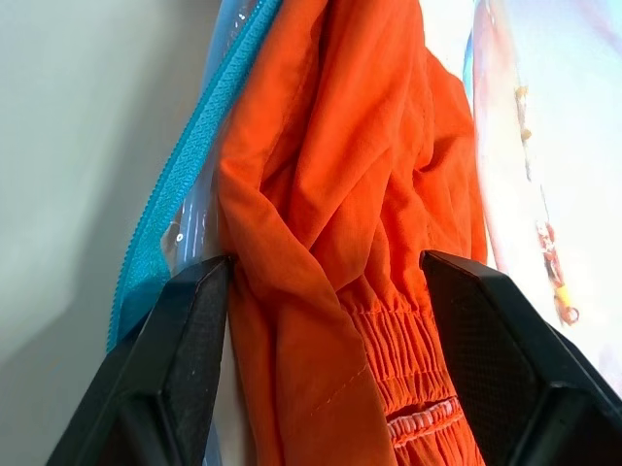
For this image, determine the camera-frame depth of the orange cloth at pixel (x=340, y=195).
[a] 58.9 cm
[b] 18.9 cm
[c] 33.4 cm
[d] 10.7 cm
d
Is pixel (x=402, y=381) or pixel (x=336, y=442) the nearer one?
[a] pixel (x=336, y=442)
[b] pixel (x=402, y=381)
a
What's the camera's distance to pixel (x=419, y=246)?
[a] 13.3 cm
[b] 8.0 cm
a
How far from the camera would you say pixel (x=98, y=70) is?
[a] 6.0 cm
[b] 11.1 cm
b
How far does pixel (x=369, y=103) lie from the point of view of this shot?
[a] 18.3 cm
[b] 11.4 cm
b
